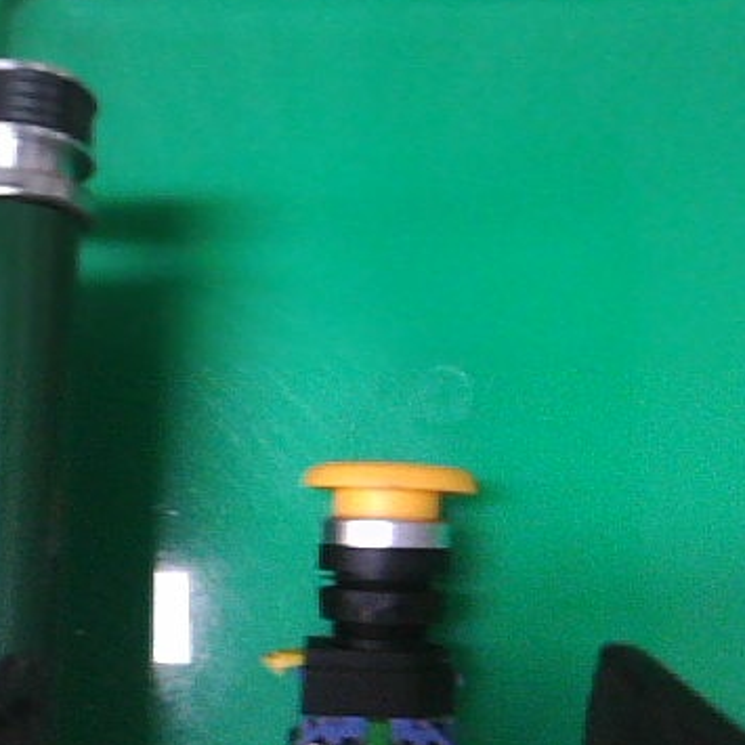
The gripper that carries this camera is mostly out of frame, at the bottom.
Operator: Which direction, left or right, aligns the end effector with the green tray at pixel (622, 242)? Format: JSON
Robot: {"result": "right"}
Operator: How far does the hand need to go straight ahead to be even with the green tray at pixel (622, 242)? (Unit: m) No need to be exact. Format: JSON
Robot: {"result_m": 0.18}
